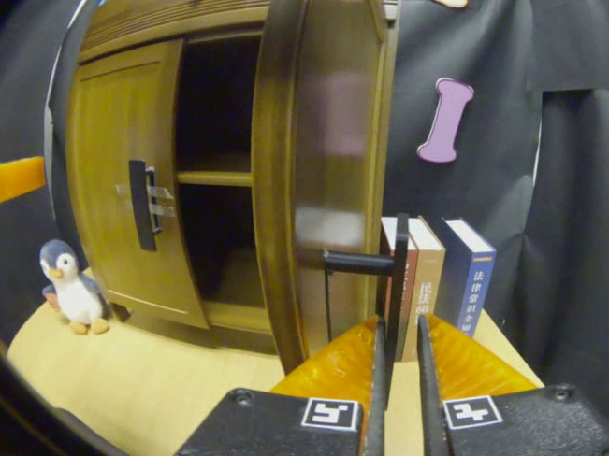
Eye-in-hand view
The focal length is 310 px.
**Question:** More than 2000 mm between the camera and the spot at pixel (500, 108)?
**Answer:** no

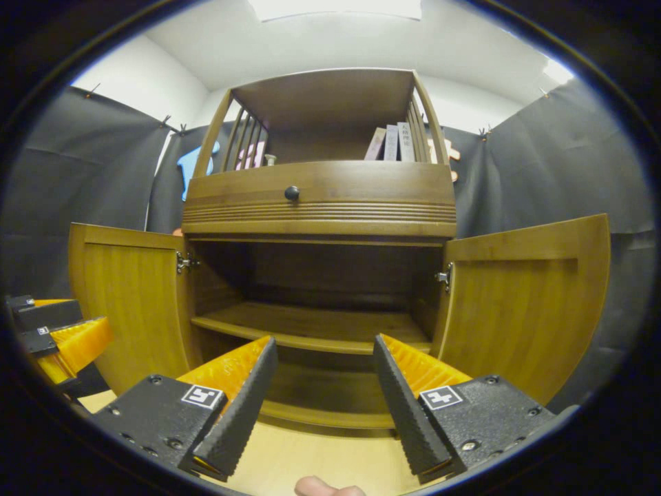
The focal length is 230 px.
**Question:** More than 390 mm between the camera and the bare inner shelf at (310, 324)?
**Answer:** yes

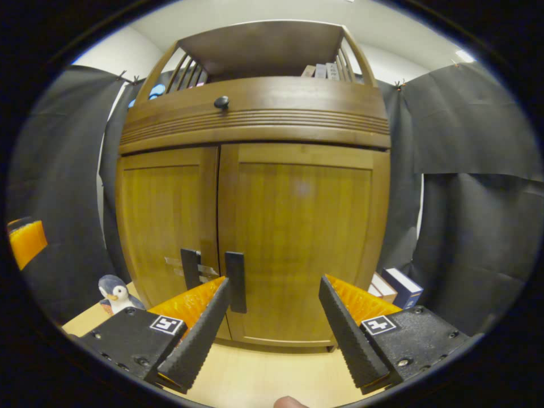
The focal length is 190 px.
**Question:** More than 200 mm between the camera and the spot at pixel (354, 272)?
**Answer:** yes

